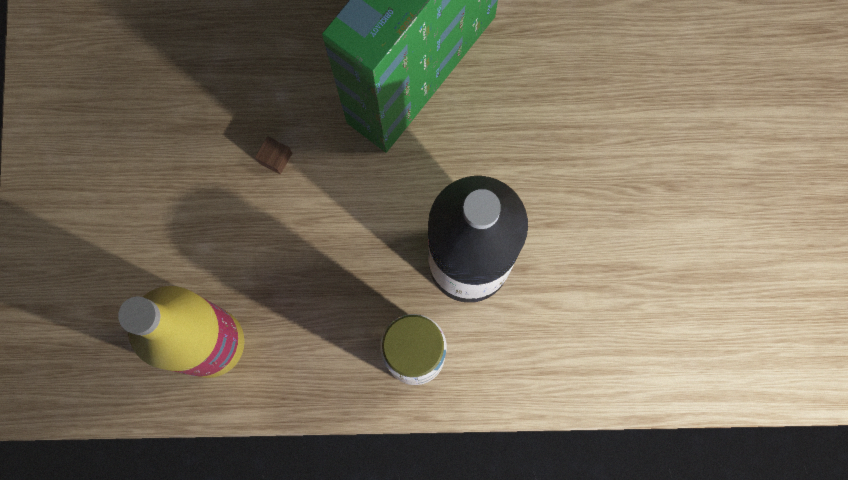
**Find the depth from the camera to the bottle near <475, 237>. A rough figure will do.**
0.9 m

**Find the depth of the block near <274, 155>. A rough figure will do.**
1.2 m

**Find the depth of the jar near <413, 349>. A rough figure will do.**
1.1 m

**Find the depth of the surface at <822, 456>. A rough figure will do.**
1.8 m

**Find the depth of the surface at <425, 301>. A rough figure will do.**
1.2 m

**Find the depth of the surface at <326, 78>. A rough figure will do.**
1.3 m

